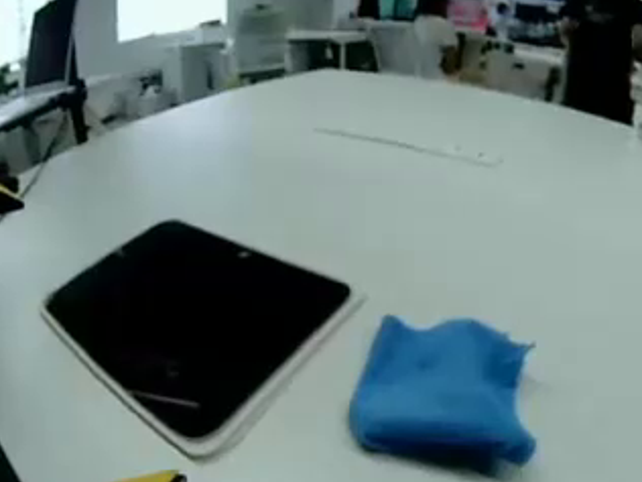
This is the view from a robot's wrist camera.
When you look at this photo, can you tell me which of the two, the surface at x=183, y=452 or the surface at x=340, y=151, is positioned farther away from the camera that took it?

the surface at x=340, y=151

When you look at this photo, can you tell me which of the two, the surface at x=100, y=74 or the surface at x=189, y=456, is positioned farther away from the camera that took it?

the surface at x=100, y=74

When you look at this photo, can you tell me which of the two, the surface at x=338, y=340 or the surface at x=486, y=403, is positioned farther away from the camera that took it?

the surface at x=338, y=340

How far does the camera sit from the surface at x=131, y=68?

4551mm

